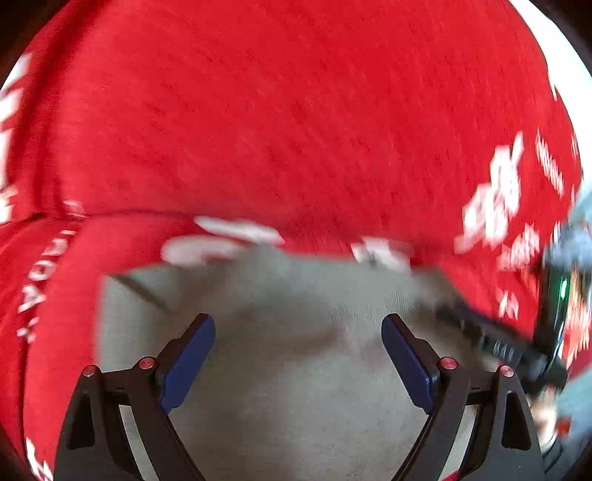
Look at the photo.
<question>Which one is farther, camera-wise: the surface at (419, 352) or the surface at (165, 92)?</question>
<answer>The surface at (165, 92).</answer>
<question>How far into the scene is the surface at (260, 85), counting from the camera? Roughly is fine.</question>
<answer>Approx. 5 inches.</answer>
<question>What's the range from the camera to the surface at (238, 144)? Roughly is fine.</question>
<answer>Approx. 6 inches.</answer>
